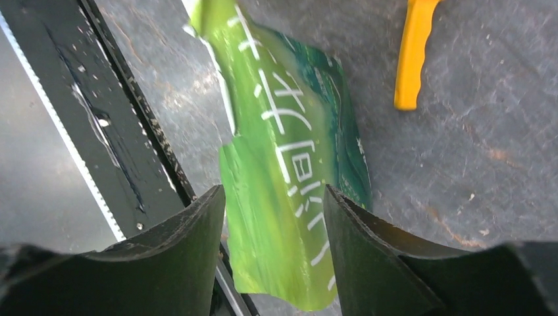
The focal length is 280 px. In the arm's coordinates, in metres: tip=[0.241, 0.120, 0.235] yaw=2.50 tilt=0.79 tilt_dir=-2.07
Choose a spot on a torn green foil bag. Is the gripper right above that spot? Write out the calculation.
Torn green foil bag: at (293, 151)
Spot straight below the gripper: (279, 185)
Offset right in the picture ≈ 0.008 m
Offset up in the picture ≈ 0.020 m
Picture right, in the arm's axes = (cos(yaw), sin(yaw)) = (cos(2.50), sin(2.50)) = (-0.801, 0.598)
Picture up, in the arm's axes = (-sin(yaw), cos(yaw)) = (-0.598, -0.801)
Move = offset right × picture right + offset up × picture up = 0.008 × (-0.801, 0.598) + 0.020 × (-0.598, -0.801) = (-0.018, -0.011) m
Target = tip + move = (0.241, 0.120) + (-0.018, -0.011) = (0.223, 0.109) m
Length of the move = √((-0.018)² + (-0.011)²) = 0.021 m
Lined up (within 0.02 m)? 0.021 ≥ 0.02, so no
